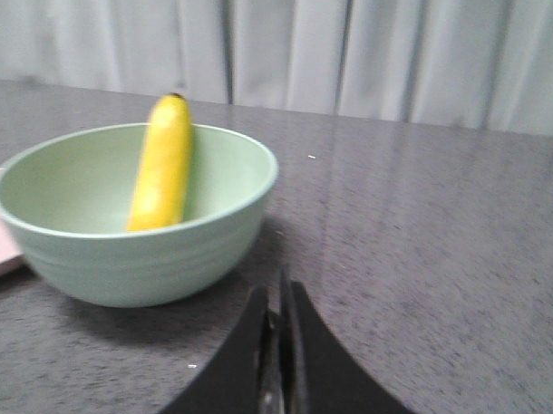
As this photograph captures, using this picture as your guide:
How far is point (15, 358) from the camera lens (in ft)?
0.95

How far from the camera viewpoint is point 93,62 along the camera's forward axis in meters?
0.84

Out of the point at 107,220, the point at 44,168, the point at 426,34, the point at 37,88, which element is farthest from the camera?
the point at 37,88

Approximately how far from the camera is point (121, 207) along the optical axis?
405 mm

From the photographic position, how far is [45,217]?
13.74 inches

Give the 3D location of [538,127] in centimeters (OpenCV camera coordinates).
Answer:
(41.1, -12.5, 71.0)

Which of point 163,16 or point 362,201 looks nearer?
point 362,201

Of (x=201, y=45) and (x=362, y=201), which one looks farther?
(x=201, y=45)

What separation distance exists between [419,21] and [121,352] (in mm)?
618

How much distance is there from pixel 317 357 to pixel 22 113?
31.30 inches

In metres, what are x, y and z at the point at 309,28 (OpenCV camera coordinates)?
(0.053, -0.287, 0.715)

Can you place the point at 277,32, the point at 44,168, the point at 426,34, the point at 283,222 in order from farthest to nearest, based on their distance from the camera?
1. the point at 277,32
2. the point at 426,34
3. the point at 283,222
4. the point at 44,168

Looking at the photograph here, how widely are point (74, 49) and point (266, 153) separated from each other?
2.198 ft

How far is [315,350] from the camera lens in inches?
3.22

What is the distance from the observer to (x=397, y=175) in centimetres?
56.0

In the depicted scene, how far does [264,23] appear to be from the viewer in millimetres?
733

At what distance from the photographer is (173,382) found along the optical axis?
27.7 cm

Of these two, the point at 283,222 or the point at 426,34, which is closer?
the point at 283,222

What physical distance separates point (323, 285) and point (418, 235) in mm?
129

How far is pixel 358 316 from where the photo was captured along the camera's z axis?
1.096 feet

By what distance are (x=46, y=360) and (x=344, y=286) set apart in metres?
0.22

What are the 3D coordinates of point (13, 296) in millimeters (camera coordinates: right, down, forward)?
(-200, 68, 341)

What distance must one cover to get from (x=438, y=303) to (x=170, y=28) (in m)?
0.65
